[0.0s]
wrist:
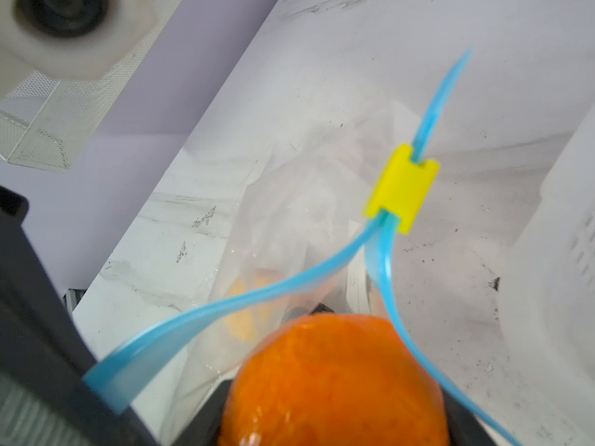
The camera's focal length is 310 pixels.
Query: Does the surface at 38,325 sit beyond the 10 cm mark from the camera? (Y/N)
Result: N.
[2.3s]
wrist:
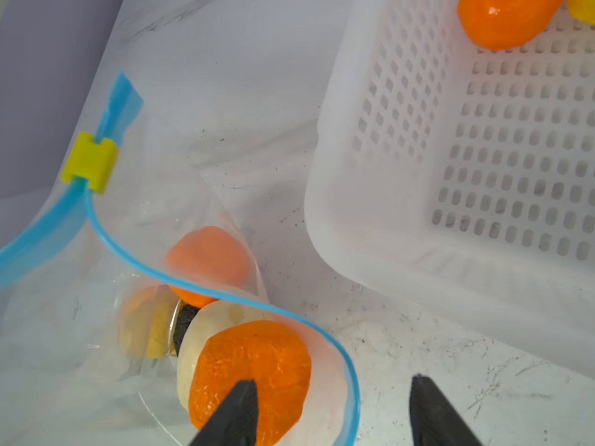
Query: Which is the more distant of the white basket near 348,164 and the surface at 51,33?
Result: surface at 51,33
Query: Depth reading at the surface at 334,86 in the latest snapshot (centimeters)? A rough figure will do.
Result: 16
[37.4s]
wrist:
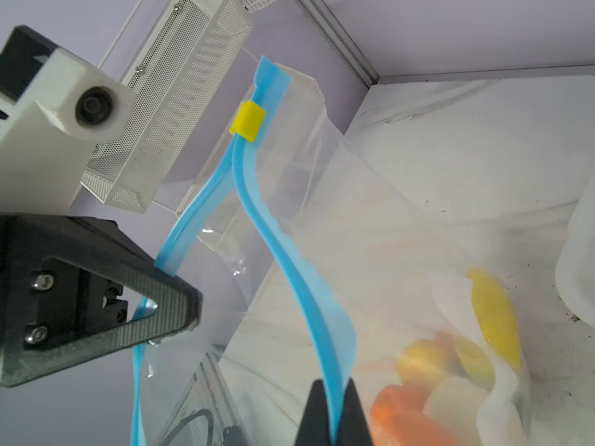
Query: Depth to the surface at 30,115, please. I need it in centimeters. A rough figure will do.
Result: 15
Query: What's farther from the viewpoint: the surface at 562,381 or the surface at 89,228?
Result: surface at 562,381
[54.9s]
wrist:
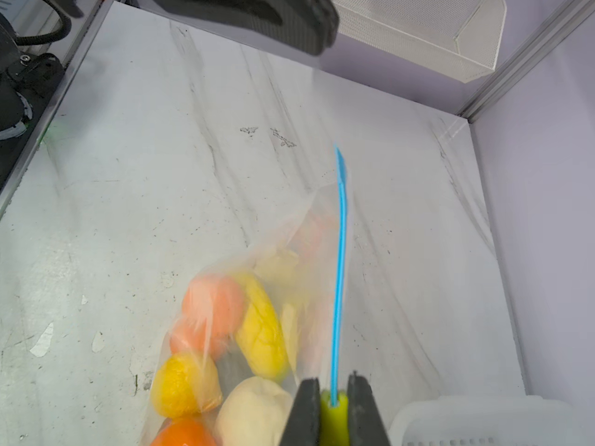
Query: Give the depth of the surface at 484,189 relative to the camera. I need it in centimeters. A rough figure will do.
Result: 63
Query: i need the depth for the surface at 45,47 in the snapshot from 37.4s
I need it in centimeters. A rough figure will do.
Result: 15
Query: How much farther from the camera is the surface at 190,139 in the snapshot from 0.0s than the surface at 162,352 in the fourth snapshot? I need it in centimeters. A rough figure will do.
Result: 20
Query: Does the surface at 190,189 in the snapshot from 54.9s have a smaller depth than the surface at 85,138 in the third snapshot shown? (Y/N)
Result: N.
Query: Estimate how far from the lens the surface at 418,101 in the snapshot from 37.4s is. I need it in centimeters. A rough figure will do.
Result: 59
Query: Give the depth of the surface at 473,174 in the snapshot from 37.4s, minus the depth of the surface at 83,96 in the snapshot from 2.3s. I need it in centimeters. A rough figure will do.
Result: -12
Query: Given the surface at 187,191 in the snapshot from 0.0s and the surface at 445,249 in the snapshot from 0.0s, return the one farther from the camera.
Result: surface at 187,191 in the snapshot from 0.0s
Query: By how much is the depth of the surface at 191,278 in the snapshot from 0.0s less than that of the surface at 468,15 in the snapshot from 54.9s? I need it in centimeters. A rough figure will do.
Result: 7
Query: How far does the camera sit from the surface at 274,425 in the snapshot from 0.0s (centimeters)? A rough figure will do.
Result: 7
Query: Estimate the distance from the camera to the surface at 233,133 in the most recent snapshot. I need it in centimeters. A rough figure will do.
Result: 49
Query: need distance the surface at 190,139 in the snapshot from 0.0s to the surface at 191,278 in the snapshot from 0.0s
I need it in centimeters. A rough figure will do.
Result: 25
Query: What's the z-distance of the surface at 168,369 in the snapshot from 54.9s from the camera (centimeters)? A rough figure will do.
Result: 30
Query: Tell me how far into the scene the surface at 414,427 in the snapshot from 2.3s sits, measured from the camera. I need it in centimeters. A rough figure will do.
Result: 9
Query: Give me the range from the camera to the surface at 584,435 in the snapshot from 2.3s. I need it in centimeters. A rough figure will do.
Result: 16
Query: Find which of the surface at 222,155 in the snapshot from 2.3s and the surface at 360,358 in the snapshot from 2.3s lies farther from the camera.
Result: surface at 222,155 in the snapshot from 2.3s
